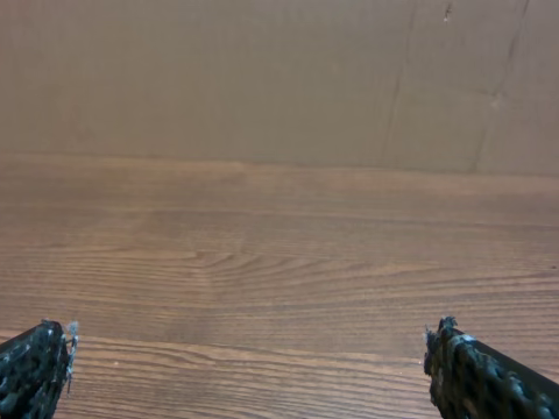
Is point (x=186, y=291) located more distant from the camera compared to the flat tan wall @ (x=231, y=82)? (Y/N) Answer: N.
